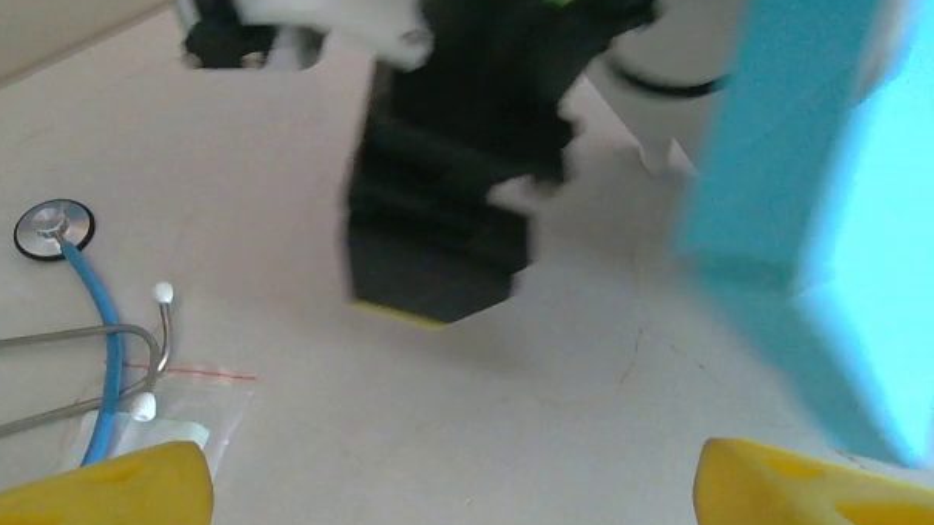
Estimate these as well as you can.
Ignoring left-right and up-down, how far ahead of the fingers along the approach axis is the stethoscope? [millimeters] Digits only.
272
Tell me which way, left or right, the TCP should go for the stethoscope.
left
